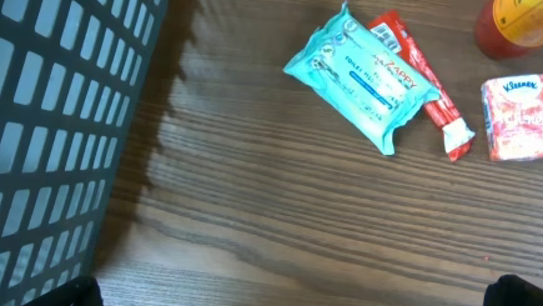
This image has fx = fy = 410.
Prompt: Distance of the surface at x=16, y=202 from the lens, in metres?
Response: 0.232 m

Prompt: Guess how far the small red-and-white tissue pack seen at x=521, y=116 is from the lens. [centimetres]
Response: 34.1 cm

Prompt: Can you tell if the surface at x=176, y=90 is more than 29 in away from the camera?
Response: No

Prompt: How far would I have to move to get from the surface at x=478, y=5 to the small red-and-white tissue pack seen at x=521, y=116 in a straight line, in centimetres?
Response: 11.9 cm

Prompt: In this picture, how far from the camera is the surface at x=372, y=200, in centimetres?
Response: 37.7 cm

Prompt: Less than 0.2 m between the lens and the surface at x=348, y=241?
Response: No

